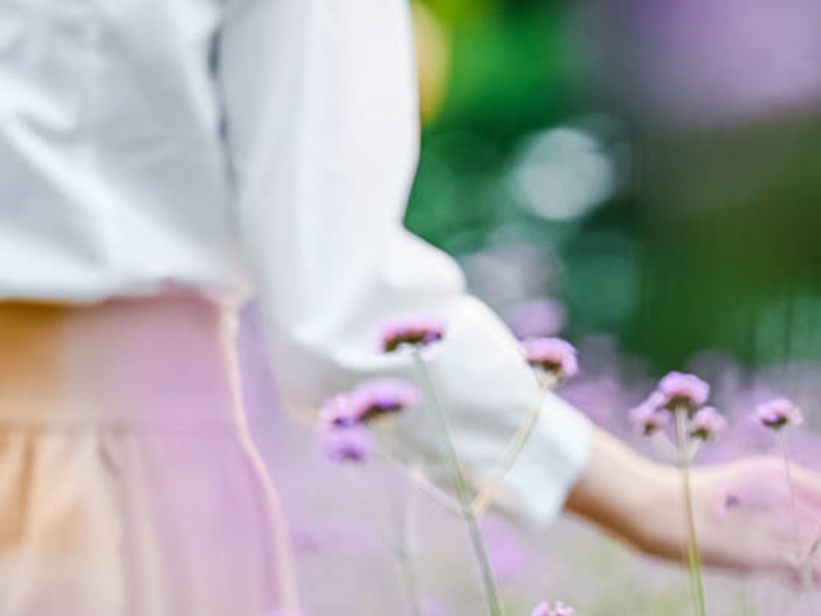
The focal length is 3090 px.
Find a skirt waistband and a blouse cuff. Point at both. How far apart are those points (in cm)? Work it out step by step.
Skirt waistband: at (20, 360), depth ≈ 187.8 cm
Blouse cuff: at (546, 465), depth ≈ 186.2 cm
Gap across the image ≈ 32.6 cm
Depth gap = 187.8 − 186.2 = 1.6 cm
Distance = √(gap across the image² + depth gap²) = √(32.6² + 1.6²) = 32.6 cm
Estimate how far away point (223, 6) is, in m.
1.858
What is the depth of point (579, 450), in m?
1.865
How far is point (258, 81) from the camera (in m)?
1.856
